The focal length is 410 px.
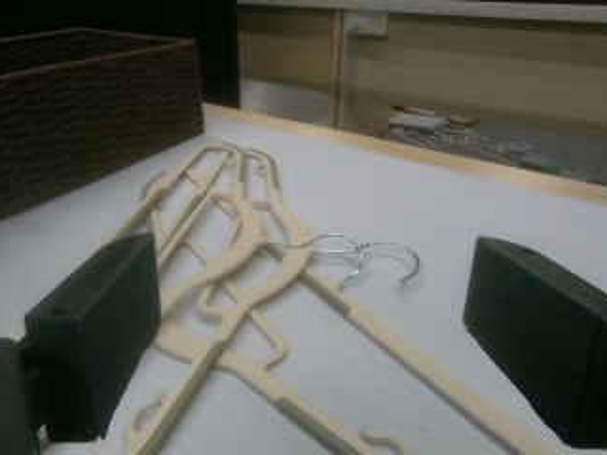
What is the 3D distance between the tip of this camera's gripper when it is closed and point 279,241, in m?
0.241

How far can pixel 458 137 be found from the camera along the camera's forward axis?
2.168m

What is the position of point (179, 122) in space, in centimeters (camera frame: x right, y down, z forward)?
(-16.0, -13.6, 52.1)

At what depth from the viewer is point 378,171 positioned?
46.4 cm

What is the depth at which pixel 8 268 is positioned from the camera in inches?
12.32

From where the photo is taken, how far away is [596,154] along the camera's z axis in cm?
163.5

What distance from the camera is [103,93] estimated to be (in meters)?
0.425

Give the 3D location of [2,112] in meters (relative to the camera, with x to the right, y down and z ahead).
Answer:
(-0.269, -0.103, 0.349)

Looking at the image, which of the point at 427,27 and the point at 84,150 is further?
the point at 427,27

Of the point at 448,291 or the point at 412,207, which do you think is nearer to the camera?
the point at 448,291

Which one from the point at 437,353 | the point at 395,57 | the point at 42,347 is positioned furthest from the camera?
the point at 395,57

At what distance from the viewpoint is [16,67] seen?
1.782ft

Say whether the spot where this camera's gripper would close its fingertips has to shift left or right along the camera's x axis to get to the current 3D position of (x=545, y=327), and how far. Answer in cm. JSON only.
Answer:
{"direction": "right", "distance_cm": 4.4}

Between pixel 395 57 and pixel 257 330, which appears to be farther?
pixel 395 57

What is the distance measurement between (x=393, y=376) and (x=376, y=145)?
0.392 m

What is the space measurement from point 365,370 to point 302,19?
5.311ft

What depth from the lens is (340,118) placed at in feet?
5.896

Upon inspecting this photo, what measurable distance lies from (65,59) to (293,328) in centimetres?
56.7

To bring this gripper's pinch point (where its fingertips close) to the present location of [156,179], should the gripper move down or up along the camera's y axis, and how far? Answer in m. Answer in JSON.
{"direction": "up", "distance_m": 0.060}

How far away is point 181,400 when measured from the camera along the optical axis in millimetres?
219

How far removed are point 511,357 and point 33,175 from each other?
1.426 feet

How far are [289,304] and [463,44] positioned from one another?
54.16 inches

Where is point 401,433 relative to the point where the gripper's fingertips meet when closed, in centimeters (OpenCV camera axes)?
(4.8, 9.8, 9.9)

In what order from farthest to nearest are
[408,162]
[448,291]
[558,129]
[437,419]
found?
[558,129], [408,162], [448,291], [437,419]

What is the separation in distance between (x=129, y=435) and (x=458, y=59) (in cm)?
150.1

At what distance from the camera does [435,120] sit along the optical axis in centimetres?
229.1

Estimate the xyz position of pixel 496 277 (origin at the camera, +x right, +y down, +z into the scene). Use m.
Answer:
(0.042, 0.011, 0.092)
